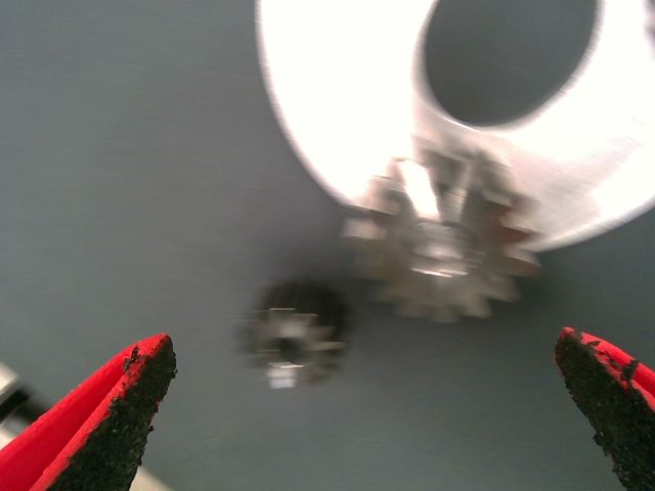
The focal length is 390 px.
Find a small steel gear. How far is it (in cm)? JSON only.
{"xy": [299, 327], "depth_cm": 16.3}
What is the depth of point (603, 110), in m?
0.108
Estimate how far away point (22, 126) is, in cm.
14.8
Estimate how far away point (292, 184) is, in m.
0.142
